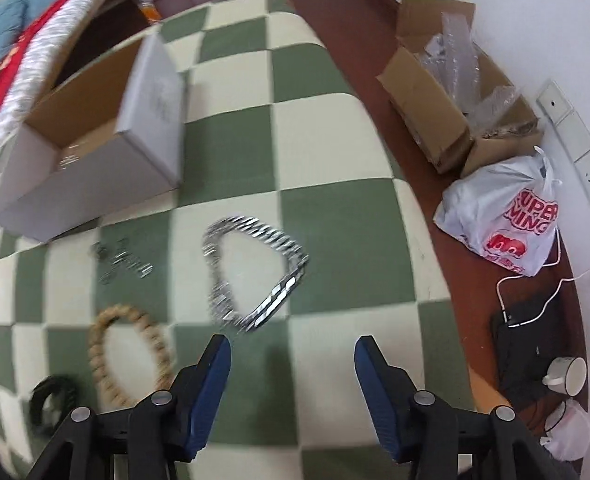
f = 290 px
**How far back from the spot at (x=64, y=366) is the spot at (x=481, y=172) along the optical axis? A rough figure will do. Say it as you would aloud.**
Thirty-four centimetres

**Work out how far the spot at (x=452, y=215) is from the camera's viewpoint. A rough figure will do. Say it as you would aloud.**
Fifty-five centimetres

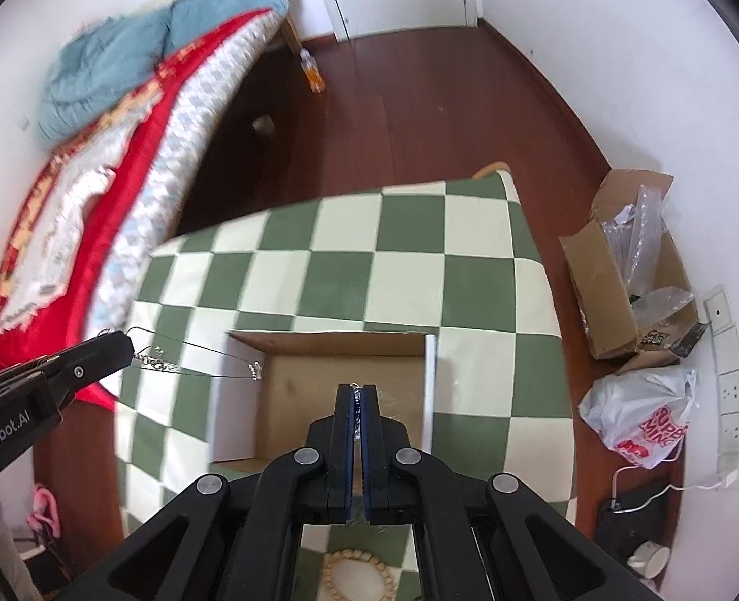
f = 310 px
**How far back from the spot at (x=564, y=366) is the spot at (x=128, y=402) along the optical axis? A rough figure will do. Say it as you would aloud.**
Eight centimetres

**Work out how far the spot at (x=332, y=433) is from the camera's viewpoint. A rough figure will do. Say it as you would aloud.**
Nine centimetres

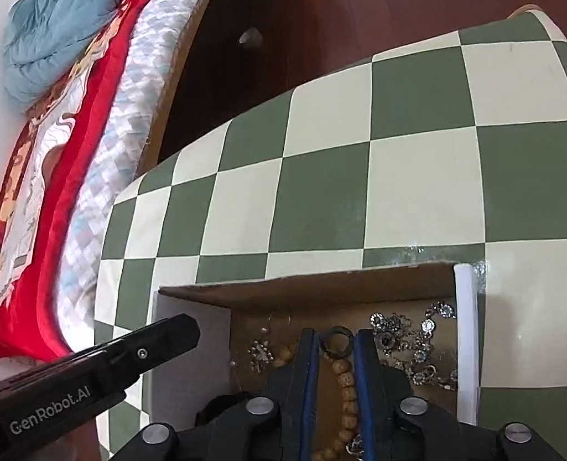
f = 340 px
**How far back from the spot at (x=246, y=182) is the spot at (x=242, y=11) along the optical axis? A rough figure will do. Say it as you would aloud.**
One hundred fourteen centimetres

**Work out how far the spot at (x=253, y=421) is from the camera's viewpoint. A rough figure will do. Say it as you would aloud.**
Six centimetres

